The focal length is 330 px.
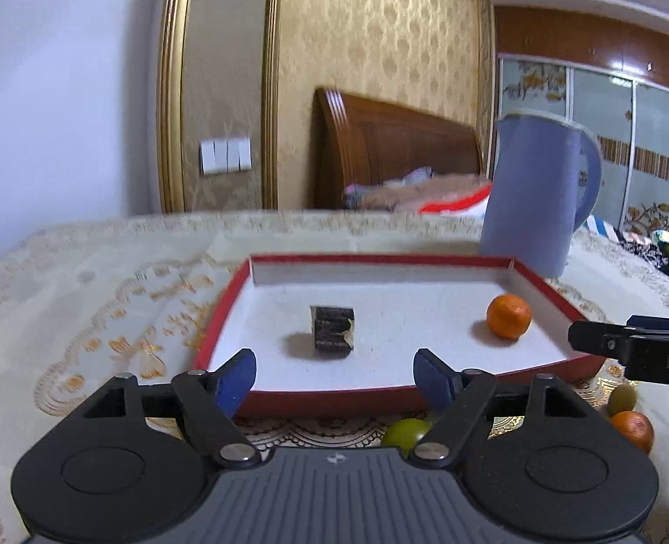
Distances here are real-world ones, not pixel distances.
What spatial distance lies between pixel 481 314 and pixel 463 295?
40 mm

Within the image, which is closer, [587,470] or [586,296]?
[587,470]

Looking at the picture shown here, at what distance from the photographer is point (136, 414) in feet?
0.22

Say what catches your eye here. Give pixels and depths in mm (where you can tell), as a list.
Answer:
- red-rimmed white tray (232,290): 284 mm
- green fruit (405,431): 156 mm
- tall blue kettle (533,201): 396 mm
- orange mandarin (508,315): 264 mm
- olive-coloured fruit (622,398)

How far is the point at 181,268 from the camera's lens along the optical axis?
0.40m

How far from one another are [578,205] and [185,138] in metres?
0.95

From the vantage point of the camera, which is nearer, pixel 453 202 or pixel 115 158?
pixel 115 158

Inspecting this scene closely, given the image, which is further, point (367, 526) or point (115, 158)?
point (115, 158)

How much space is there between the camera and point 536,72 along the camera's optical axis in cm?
264.4

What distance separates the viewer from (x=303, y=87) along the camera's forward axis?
3.695ft

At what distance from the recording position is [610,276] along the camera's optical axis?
0.43 m

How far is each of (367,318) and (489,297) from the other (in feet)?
0.49

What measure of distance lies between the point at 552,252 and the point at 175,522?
1.668 ft

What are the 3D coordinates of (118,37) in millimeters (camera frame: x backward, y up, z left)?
(-605, 664, 611)

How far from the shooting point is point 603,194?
2566mm

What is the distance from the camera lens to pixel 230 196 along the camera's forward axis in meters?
0.99

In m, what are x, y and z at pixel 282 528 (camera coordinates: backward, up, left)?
(-0.040, -0.040, 0.008)

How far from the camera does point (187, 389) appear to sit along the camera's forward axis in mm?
84
